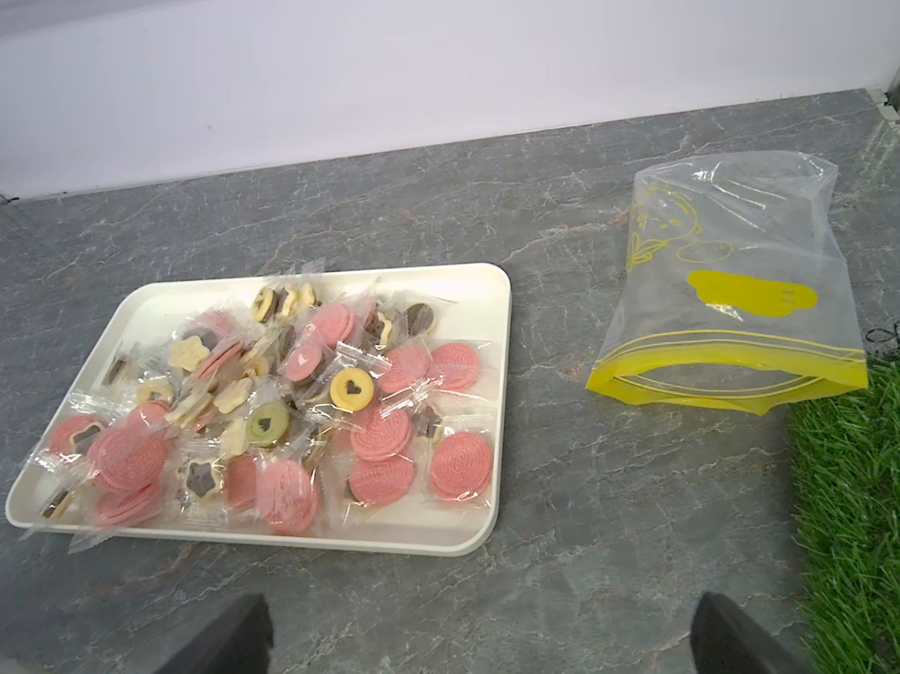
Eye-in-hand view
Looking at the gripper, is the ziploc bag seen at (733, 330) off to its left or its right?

Confirmed: right.

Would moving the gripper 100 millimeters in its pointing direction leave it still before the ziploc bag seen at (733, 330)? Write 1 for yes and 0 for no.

1

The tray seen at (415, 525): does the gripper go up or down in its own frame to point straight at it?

For pointing at the tray seen at (415, 525), the required vertical shift in gripper coordinates is down.

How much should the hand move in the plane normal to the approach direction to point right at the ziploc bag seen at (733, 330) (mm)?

It's 153 millimeters right and 26 millimeters down in the gripper's frame.

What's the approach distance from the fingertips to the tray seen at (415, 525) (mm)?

About 175 millimeters, forward only.

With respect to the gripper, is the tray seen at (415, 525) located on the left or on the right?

Pretty sure it's left.

